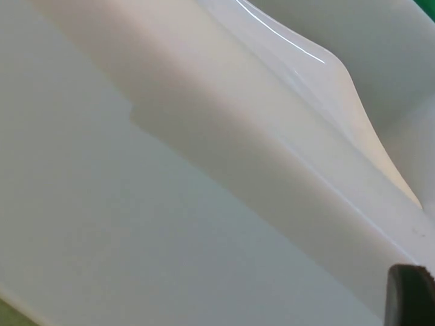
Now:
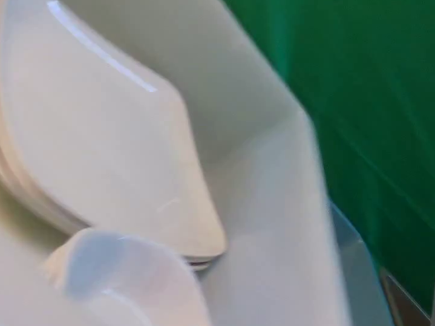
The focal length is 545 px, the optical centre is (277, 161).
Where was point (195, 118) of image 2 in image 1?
[359, 88]
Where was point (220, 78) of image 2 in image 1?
[384, 41]
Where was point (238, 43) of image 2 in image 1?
[401, 0]
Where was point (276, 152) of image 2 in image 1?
out of view
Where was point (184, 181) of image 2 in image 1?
[362, 149]
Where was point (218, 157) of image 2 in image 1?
[386, 126]
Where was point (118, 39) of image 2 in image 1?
[278, 13]
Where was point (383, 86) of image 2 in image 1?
out of view
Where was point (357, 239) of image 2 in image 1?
out of view
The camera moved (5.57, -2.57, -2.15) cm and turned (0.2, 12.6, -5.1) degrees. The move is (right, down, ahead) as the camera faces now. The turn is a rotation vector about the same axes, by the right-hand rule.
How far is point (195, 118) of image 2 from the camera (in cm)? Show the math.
In image 1: (359, 88)
Lens distortion: small
Without the rotation = (359, 88) rotated by (-0.2, -12.6, 5.1) degrees = (245, 93)
Parallax in x = 245 - 195 = 50 px
Pixels from centre = 245 - 277 = -32 px
Depth = (focal length * move right - pixels from centre * move ahead) / parallax = (545 * 5.57 - (-32) * (-2.15)) / 50 = (3035.65 - 68.8) / 50 = 2966.85 / 50 = 59.3 cm
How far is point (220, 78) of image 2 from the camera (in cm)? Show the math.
In image 1: (384, 41)
Lens distortion: small
Without the rotation = (384, 41) rotated by (-0.2, -12.6, 5.1) degrees = (273, 50)
Parallax in x = 273 - 220 = 53 px
Pixels from centre = 273 - 277 = -4 px
Depth = (focal length * move right - pixels from centre * move ahead) / parallax = (545 * 5.57 - (-4) * (-2.15)) / 53 = (3035.65 - 8.6) / 53 = 3027.05 / 53 = 57.1 cm
